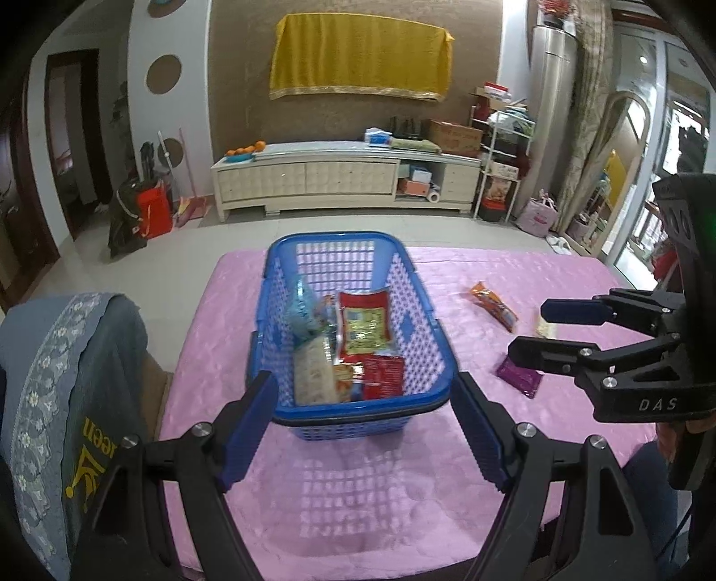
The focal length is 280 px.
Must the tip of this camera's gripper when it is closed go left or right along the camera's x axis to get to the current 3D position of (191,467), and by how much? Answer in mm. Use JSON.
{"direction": "left", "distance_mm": 47}

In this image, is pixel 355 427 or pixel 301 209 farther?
pixel 301 209

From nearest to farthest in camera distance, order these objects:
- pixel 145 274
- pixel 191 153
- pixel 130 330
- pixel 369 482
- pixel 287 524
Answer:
pixel 287 524
pixel 369 482
pixel 130 330
pixel 145 274
pixel 191 153

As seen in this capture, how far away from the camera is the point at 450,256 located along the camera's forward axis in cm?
60.7

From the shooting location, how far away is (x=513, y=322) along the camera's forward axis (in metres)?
0.44

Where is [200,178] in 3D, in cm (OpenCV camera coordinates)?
(-120.4, -90.2, 163.2)

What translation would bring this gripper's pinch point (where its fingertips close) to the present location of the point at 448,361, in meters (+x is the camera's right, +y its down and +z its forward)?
(0.077, 0.021, 0.105)

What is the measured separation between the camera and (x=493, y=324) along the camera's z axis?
45.5 centimetres

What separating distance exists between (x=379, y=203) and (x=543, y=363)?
1.72 metres

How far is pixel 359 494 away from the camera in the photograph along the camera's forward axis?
9.70 inches

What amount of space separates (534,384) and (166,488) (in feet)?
1.76

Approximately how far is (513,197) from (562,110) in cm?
84.8

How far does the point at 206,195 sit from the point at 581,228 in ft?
10.23

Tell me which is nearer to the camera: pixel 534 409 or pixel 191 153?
pixel 534 409

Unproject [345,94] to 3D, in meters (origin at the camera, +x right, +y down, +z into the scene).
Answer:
(-0.119, -1.377, 1.458)

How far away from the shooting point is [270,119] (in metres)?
1.50

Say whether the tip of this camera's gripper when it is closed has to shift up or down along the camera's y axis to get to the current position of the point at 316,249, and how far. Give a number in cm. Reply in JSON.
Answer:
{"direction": "up", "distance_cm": 10.8}

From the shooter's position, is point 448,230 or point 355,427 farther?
point 448,230

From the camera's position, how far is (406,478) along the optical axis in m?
0.26

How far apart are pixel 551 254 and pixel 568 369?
757mm

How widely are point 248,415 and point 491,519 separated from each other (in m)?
0.32

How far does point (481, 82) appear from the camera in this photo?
1423 millimetres

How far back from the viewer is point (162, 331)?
3.013ft

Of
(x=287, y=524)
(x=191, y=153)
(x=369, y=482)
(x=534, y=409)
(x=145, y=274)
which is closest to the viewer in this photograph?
(x=287, y=524)

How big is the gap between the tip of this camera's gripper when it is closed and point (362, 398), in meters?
0.20

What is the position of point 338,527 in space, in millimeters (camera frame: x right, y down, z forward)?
(-25, 241, 216)

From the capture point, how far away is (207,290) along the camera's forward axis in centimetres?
47.3
